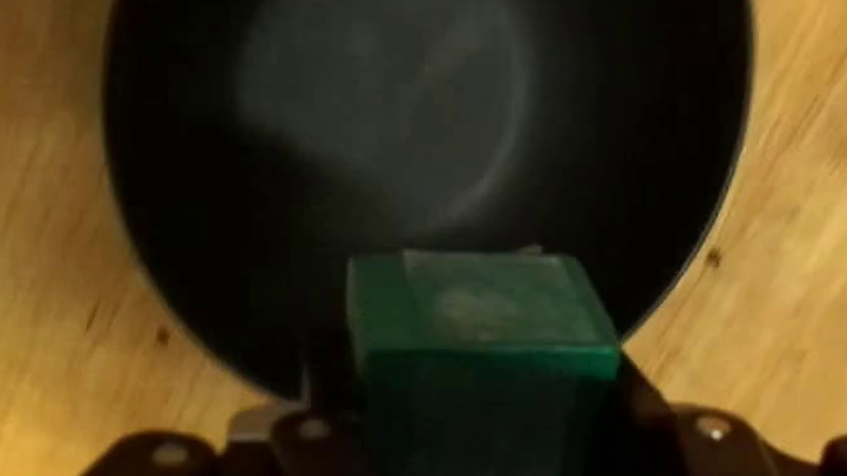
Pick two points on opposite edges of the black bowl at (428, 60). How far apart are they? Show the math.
Real size ≈ 17.7 cm
Edges: (106, 138), (739, 138)
Size in the image = 739 - 106 = 633 px
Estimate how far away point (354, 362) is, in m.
0.144
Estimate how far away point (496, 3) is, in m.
0.287
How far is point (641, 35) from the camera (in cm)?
27.5
